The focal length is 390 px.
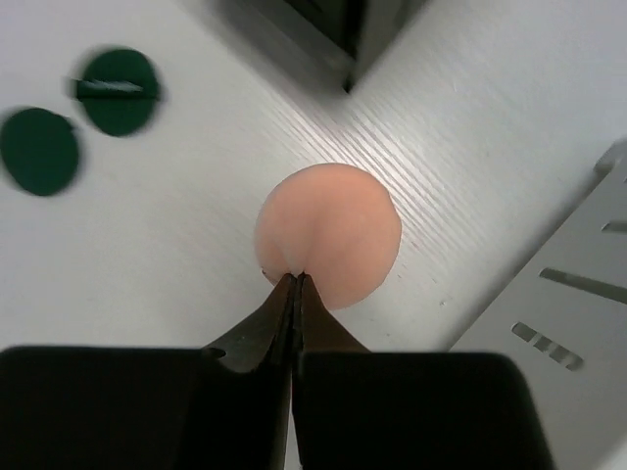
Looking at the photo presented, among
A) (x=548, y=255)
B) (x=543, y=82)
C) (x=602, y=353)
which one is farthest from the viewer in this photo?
(x=543, y=82)

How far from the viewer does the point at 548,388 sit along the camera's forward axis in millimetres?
133

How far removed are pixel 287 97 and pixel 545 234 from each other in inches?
6.85

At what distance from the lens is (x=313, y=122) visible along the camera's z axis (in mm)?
228

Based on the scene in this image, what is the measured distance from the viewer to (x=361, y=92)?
226 mm

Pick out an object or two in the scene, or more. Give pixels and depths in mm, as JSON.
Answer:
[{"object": "white box", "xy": [558, 304], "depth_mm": 160}, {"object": "black box", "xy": [323, 29], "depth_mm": 214}, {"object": "peach puff", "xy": [328, 235], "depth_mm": 160}]

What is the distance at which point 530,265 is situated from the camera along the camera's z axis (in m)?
0.202

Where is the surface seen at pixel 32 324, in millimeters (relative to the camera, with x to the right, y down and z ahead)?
(-181, 54, 244)

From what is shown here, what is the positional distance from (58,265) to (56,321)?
3.6cm

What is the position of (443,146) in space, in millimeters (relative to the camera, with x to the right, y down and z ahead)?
(77, -56, 226)

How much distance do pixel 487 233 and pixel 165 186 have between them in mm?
197

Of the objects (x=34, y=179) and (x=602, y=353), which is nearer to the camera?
(x=602, y=353)

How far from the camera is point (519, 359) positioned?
0.508 ft

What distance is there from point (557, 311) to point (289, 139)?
0.536 ft

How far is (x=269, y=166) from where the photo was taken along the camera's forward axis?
231 millimetres

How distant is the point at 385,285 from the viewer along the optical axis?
233 millimetres

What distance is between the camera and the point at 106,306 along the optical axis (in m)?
0.241

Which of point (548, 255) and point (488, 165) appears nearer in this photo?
point (548, 255)
